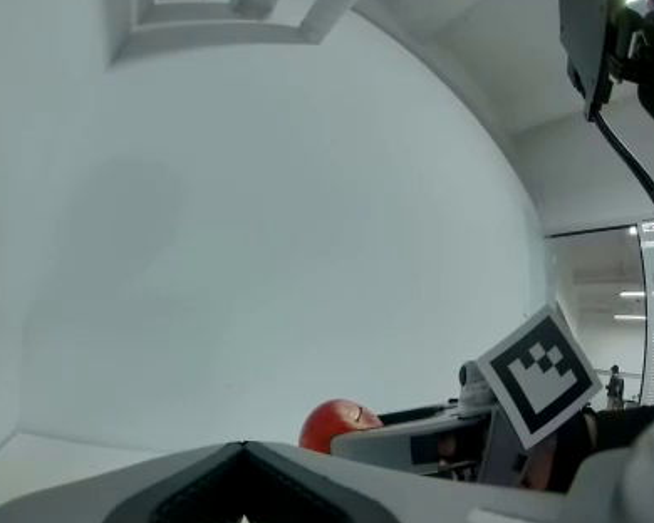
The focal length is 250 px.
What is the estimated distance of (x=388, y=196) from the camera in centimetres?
79.4

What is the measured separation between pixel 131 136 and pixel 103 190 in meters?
0.132

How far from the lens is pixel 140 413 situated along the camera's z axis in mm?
309

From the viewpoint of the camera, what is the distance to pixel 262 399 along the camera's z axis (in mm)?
455

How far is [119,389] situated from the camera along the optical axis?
0.298m

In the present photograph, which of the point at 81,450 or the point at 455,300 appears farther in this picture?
the point at 455,300

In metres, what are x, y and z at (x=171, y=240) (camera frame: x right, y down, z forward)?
(-0.278, -0.051, 0.413)

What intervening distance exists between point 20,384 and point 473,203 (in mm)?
1616

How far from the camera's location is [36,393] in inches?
7.97

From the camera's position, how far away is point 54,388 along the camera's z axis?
0.745 ft

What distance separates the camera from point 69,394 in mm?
241

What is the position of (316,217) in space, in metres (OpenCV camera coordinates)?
(-0.024, -0.105, 0.617)

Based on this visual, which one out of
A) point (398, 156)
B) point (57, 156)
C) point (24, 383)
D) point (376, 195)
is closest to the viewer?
point (24, 383)

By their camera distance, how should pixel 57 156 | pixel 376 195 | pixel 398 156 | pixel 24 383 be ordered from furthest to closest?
pixel 398 156, pixel 376 195, pixel 57 156, pixel 24 383

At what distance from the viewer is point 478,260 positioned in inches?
43.97

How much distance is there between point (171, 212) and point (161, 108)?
253 mm

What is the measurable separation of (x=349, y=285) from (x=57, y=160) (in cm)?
68.8

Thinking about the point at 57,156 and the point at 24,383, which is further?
the point at 57,156

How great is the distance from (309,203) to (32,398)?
703mm

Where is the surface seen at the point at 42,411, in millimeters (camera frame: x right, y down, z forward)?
(-473, 234, 200)

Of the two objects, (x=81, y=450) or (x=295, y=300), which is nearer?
(x=81, y=450)

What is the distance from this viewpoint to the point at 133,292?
352 millimetres

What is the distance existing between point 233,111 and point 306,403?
69.8 centimetres
